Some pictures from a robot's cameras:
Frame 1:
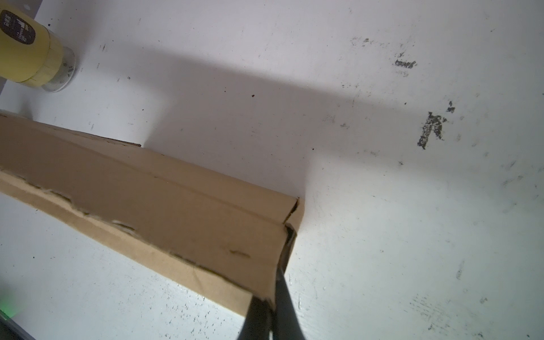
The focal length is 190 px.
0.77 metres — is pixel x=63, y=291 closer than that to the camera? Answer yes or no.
Yes
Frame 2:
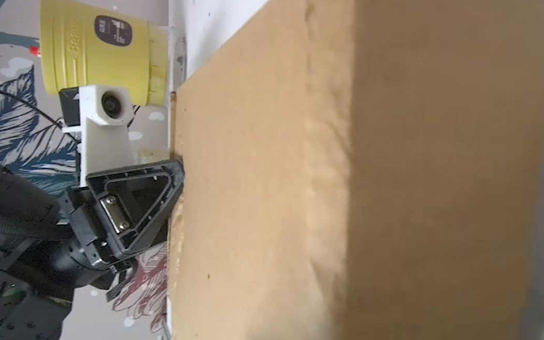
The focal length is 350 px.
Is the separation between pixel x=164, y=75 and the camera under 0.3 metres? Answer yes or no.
No
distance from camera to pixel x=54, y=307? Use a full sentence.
Seen from the camera, pixel x=54, y=307 lies at a depth of 0.362 metres.
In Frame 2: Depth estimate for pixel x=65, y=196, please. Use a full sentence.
The distance between the camera and pixel x=65, y=196 comes out to 0.320 metres.
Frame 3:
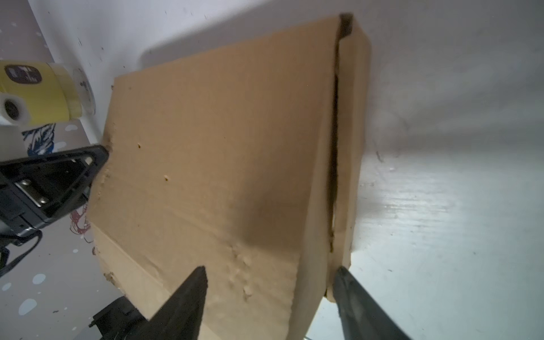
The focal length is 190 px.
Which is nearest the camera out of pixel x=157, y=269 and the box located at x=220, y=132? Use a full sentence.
The nearer to the camera, of pixel x=157, y=269 and the box located at x=220, y=132, is the box located at x=220, y=132.
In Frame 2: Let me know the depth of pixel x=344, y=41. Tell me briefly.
The distance between the lens and pixel x=344, y=41 is 0.055 metres.
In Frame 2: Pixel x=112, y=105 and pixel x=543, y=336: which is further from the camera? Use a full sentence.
Comparing pixel x=112, y=105 with pixel x=543, y=336, the object at greater depth is pixel x=112, y=105.
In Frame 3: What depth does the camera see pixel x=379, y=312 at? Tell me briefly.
Pixel x=379, y=312 lies at roughly 0.067 metres from the camera.
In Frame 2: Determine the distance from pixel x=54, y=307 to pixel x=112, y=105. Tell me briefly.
As the crow flies, pixel x=54, y=307 to pixel x=112, y=105 is 0.178 metres.
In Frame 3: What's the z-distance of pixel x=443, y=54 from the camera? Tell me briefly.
Pixel x=443, y=54 is at a depth of 0.105 metres.
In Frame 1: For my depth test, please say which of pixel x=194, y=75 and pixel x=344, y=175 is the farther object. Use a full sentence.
Of pixel x=194, y=75 and pixel x=344, y=175, the one farther from the camera is pixel x=194, y=75.
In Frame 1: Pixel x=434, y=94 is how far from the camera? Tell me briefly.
Along the camera's viewing axis, pixel x=434, y=94 is 0.252 metres out.
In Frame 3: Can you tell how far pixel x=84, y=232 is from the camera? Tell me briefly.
Pixel x=84, y=232 lies at roughly 0.584 metres from the camera.
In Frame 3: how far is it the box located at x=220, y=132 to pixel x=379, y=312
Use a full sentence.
Pixel x=379, y=312 lies at a distance from the box located at x=220, y=132 of about 0.111 metres.
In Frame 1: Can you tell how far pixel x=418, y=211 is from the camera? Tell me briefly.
The range from the camera to pixel x=418, y=211 is 0.237 metres.
